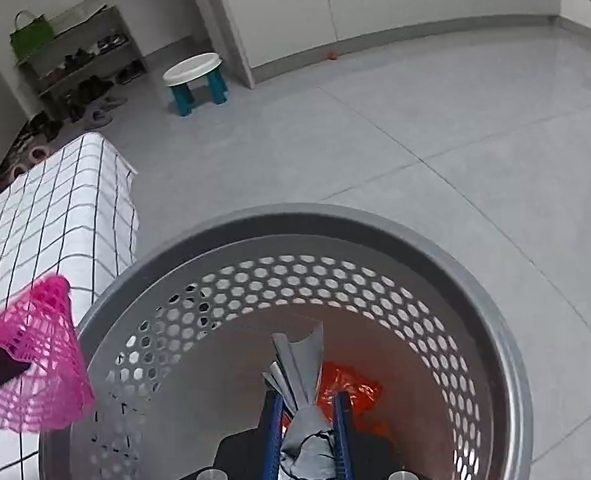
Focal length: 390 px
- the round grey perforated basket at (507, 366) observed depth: 14.7cm
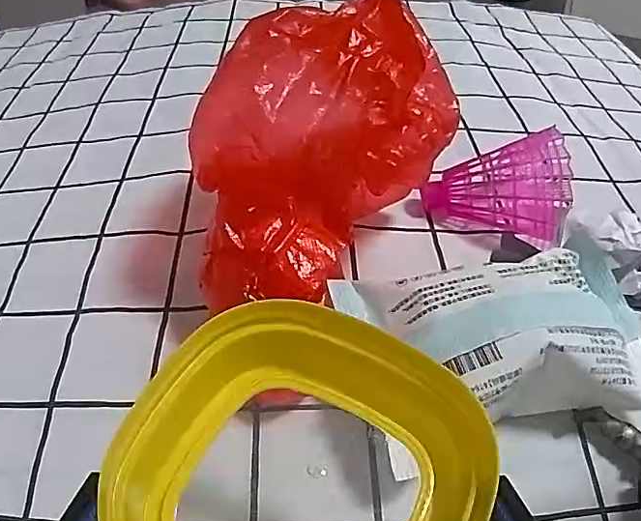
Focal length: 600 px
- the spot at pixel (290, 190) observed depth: 19.9cm
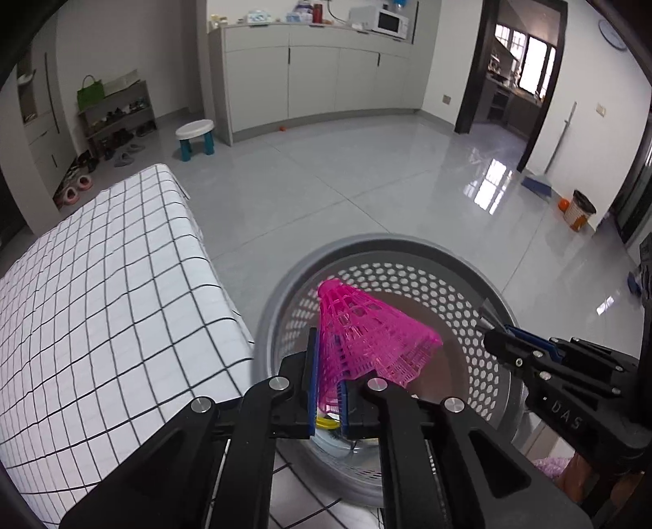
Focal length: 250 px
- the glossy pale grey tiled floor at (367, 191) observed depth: 112.3cm
